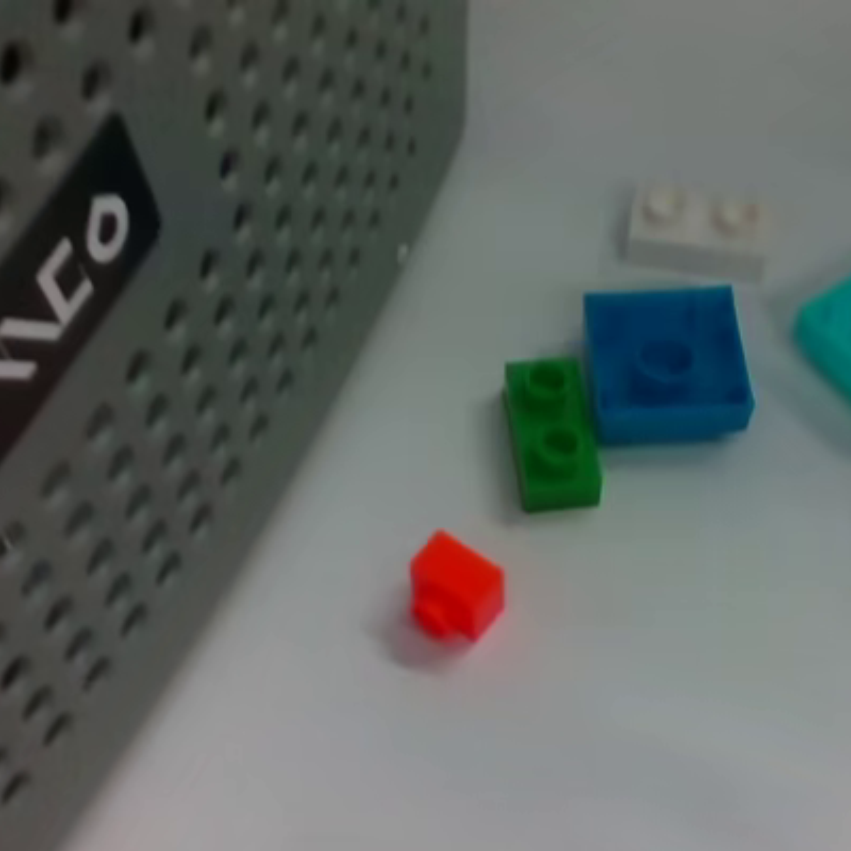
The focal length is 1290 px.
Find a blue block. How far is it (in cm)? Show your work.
Location: (669, 362)
Edges: (590, 371), (743, 361)
Size in pixels = sqrt((743 - 590)**2 + (371 - 361)**2) = 153 px
Physical size ~ 3.2 cm
Distance = focal length * physical size / size in pixels = 1290 * 3.2 / 153 = 27.0 cm
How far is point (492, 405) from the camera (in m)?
0.275
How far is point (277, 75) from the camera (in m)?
0.191
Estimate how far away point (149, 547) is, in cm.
20.1
